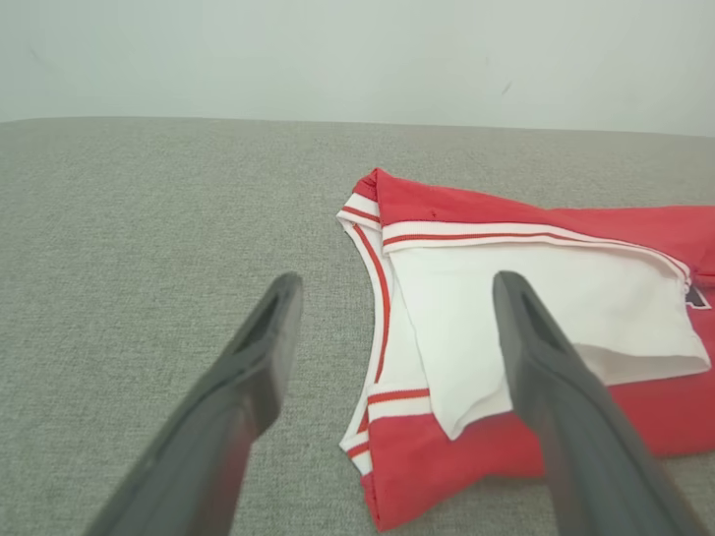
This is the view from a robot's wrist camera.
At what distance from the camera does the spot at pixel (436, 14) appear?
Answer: 22.3 in
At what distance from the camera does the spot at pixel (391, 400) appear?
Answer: 7.5 in
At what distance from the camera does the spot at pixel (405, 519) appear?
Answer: 6.5 in
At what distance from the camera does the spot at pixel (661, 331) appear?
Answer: 7.7 in
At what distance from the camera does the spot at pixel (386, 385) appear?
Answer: 7.8 in
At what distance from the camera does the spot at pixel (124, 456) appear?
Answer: 7.6 in
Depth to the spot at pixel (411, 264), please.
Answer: 9.9 in
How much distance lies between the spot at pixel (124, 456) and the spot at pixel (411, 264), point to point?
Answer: 6.1 in
